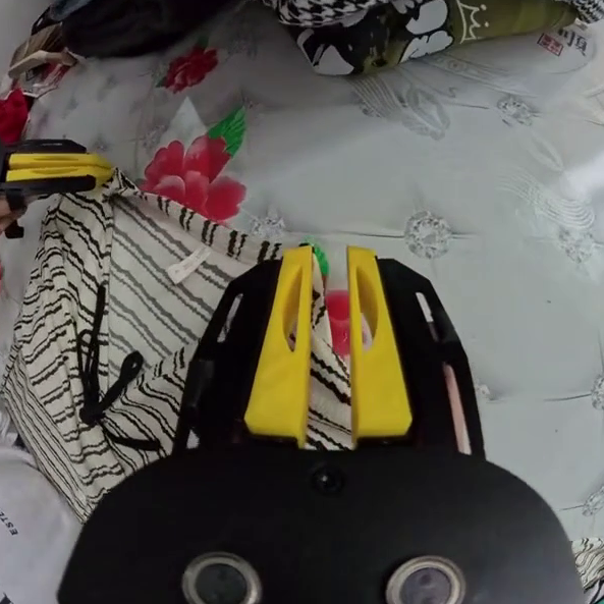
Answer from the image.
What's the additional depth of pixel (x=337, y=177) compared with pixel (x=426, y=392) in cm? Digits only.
14.6
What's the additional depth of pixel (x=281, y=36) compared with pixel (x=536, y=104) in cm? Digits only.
7.5
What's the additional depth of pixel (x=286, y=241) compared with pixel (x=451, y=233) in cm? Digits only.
3.8
